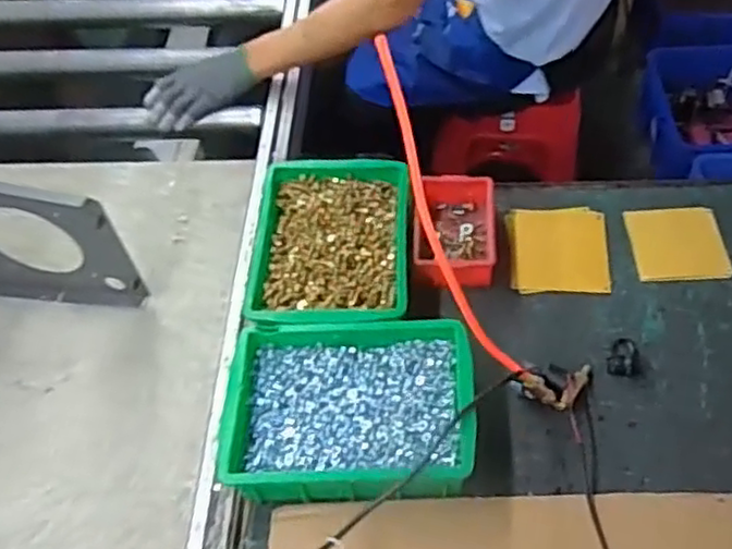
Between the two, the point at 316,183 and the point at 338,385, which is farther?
the point at 316,183

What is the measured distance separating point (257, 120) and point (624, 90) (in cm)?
124.9

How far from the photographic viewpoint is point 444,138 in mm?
1461

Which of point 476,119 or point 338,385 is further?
point 476,119

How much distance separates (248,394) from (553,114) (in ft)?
3.064

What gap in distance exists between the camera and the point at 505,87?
1.368 metres

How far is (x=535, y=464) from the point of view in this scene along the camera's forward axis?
2.406 ft

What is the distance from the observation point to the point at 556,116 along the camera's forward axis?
1.425 meters

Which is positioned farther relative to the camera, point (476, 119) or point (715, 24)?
point (715, 24)

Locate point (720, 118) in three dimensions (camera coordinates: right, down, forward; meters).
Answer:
(1.008, -0.440, 1.971)

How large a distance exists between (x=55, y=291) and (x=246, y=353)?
0.296 m

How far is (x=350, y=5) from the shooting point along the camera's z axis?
108.5 centimetres

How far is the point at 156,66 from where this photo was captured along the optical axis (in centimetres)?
121.2

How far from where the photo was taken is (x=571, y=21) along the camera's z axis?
1233mm

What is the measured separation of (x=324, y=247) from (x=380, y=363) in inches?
6.51

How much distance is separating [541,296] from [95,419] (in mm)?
524

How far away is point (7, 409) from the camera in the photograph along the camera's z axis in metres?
0.845

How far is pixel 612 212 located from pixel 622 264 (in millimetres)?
84

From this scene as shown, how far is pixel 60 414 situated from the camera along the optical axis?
0.840 metres

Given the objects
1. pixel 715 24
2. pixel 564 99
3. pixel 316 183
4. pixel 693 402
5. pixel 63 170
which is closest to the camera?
pixel 693 402

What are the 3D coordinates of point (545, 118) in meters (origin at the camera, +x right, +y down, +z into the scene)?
(0.362, -0.307, 1.420)

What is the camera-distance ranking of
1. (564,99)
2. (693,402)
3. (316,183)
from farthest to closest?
1. (564,99)
2. (316,183)
3. (693,402)

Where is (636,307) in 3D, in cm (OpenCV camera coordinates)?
(32.6, 4.0, 83.3)
